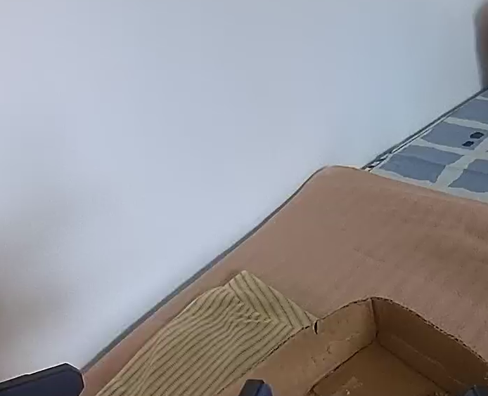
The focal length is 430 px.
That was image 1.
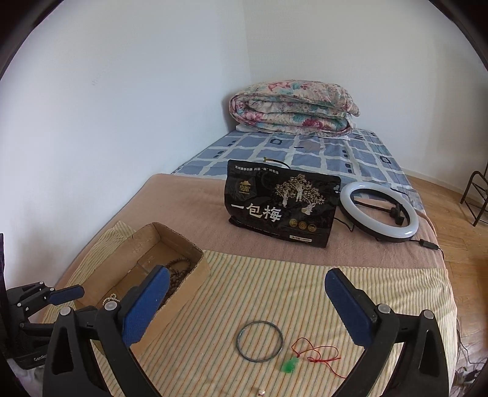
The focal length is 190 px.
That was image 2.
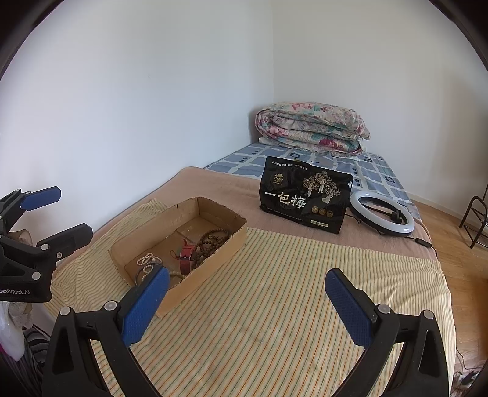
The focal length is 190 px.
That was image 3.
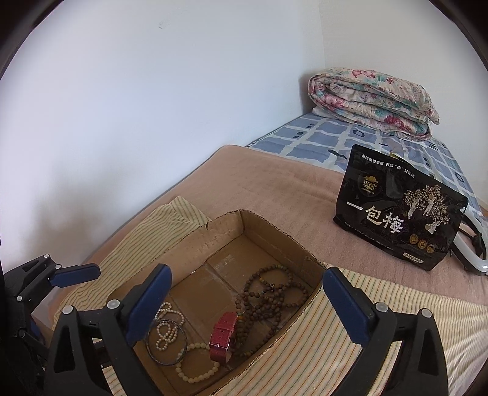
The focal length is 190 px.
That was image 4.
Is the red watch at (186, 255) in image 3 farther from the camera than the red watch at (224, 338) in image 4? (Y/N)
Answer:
Y
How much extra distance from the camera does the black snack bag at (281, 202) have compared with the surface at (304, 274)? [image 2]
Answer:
51 mm
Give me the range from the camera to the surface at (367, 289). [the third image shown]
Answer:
292 mm
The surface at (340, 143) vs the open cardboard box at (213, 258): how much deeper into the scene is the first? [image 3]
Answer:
701 mm
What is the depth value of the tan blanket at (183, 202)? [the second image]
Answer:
541 mm
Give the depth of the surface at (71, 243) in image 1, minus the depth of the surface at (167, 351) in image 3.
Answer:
250 mm
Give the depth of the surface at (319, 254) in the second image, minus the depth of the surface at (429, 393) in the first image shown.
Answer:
50 mm
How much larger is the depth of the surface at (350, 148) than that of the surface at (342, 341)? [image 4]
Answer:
392 mm
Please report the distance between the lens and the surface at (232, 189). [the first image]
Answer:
598 mm
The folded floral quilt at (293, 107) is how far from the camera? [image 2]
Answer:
911 mm
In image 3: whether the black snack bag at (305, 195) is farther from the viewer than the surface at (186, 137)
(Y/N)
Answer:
N
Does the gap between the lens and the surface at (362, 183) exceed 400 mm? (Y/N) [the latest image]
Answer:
N
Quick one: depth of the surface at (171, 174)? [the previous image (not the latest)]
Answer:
708 mm
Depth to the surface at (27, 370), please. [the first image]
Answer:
443 mm
